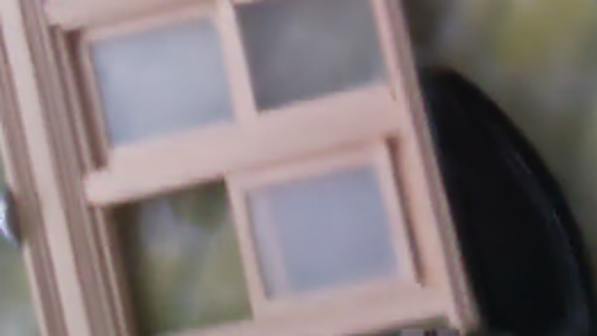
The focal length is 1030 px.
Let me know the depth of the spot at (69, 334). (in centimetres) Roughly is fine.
38 cm.
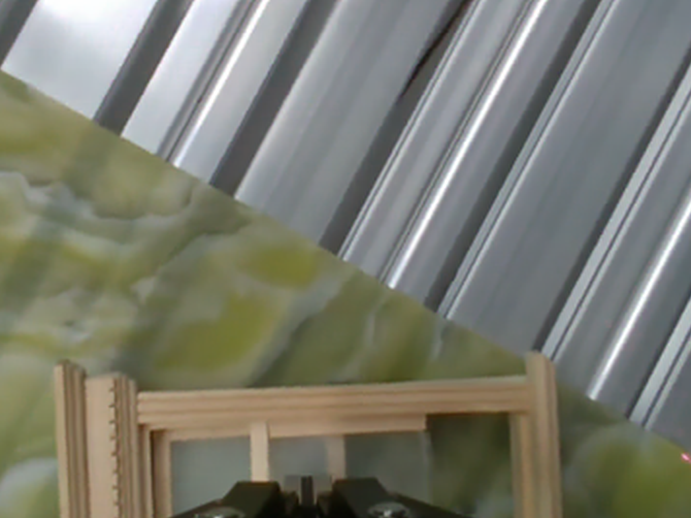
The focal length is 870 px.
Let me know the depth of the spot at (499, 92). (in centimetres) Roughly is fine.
29 cm.
